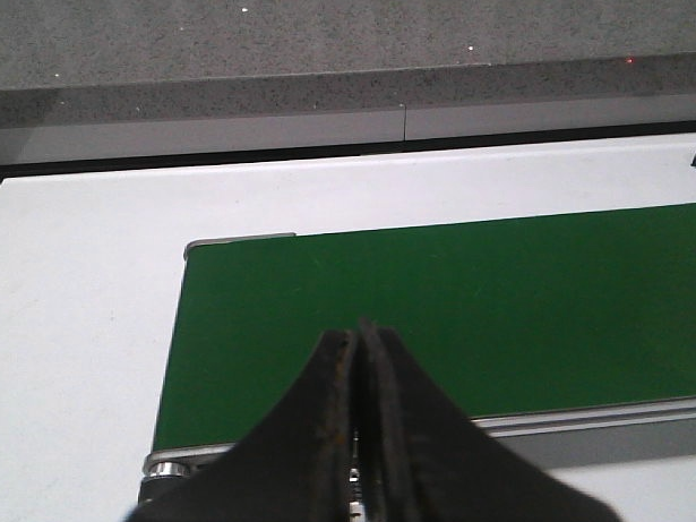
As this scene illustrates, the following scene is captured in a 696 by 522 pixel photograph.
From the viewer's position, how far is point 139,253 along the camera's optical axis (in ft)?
1.60

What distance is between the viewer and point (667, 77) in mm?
531

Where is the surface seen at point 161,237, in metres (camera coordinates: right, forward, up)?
(-0.168, 0.502, 0.022)

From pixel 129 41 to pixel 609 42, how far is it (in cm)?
47.3

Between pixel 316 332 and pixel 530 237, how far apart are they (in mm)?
165

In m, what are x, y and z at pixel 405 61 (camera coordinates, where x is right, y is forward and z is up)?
(0.054, 0.515, 0.187)

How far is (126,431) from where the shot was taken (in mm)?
376

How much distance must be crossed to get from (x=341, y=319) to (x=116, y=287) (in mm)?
220

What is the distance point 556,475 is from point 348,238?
198 mm

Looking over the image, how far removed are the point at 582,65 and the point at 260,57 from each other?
0.996 ft

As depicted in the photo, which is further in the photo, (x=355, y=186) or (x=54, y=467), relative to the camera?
(x=355, y=186)

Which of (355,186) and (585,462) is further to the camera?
(355,186)

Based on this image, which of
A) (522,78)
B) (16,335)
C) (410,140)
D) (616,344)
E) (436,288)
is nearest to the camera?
(616,344)

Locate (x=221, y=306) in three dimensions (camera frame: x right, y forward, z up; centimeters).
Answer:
(-8.1, 35.8, -2.9)

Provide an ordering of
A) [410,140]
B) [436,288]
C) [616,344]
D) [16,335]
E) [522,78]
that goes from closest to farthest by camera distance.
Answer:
1. [616,344]
2. [436,288]
3. [16,335]
4. [522,78]
5. [410,140]

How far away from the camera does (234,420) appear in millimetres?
304

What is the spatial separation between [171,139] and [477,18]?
1.112 ft

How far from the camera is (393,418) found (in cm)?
8.1

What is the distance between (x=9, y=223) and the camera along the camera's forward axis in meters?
0.52

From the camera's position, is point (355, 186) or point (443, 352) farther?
point (355, 186)

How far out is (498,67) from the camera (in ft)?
1.67

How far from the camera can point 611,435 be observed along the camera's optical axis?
34.5 cm

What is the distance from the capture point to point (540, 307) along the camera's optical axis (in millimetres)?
345
